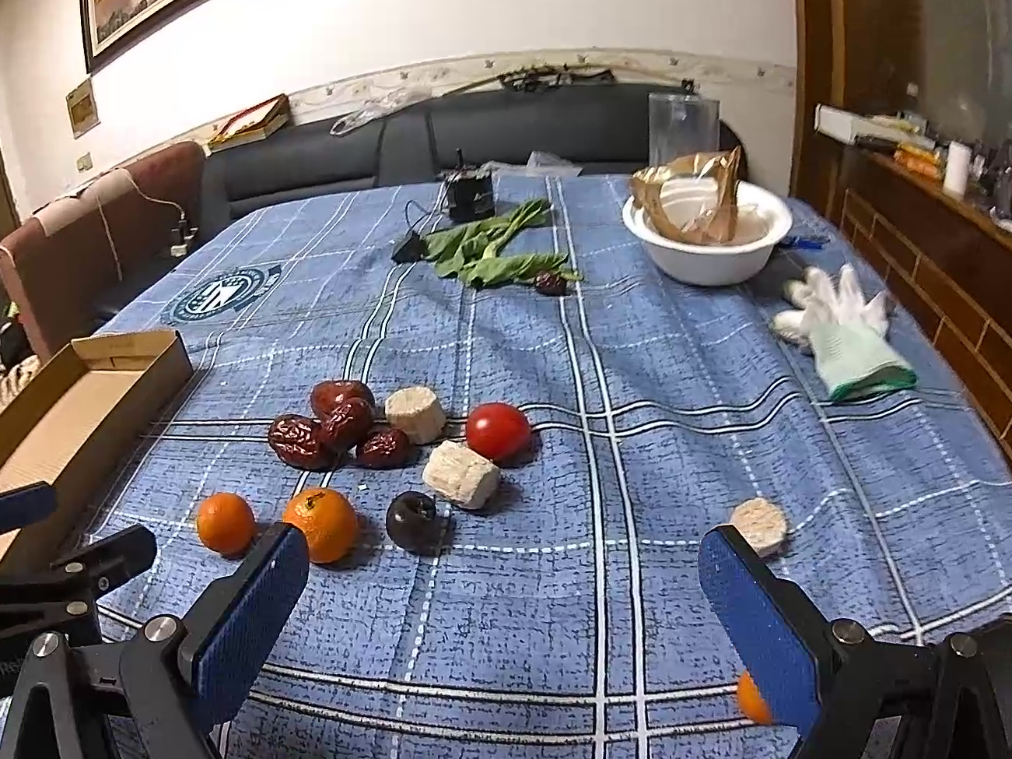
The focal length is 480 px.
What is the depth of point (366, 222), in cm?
59.7
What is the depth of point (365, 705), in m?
0.144
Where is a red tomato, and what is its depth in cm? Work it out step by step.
Position in the image: (499, 430)
Opposite edges: (466, 432), (530, 432)
Size in pixels = 530 - 466 = 64 px
True size ≈ 3.2 cm
Distance = focal length * true size / size in pixels = 480 * 3.2 / 64 = 24.0 cm
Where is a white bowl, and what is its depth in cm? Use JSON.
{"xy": [694, 265], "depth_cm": 34.5}
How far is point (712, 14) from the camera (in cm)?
105.0
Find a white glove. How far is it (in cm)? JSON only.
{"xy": [814, 296], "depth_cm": 30.8}
